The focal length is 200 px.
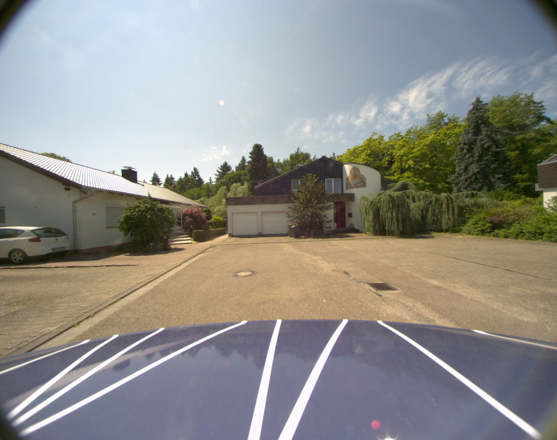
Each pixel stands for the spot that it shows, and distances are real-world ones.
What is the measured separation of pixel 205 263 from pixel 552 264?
1161 cm

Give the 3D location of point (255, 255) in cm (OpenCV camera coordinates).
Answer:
(-119, 163, 947)

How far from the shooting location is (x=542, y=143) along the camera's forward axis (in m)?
29.4

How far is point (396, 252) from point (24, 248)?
15.9m

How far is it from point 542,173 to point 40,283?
24.0m

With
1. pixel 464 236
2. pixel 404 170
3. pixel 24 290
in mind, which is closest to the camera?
pixel 24 290

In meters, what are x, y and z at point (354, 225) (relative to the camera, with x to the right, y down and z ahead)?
(6.97, 0.28, 18.19)

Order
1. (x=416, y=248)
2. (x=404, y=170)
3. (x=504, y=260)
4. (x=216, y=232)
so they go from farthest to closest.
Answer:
(x=404, y=170) → (x=216, y=232) → (x=416, y=248) → (x=504, y=260)

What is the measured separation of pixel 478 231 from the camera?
11909mm

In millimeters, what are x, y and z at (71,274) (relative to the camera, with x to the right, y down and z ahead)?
(-7417, 1871, 6981)

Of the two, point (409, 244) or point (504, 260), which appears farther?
point (409, 244)

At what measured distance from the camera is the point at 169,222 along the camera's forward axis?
37.2 feet

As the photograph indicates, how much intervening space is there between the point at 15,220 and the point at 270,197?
15149 mm

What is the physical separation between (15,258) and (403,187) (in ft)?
79.5

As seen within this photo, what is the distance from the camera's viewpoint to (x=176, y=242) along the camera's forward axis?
14.9 metres

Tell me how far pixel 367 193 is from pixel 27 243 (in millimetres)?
21024

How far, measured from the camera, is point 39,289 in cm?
549

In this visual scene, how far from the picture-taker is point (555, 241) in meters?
8.65

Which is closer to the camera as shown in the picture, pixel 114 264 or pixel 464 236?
pixel 114 264

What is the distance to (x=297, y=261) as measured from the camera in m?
7.92

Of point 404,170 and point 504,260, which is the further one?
point 404,170

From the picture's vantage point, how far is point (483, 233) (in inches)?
473

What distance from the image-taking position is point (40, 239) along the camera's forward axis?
8.58 meters
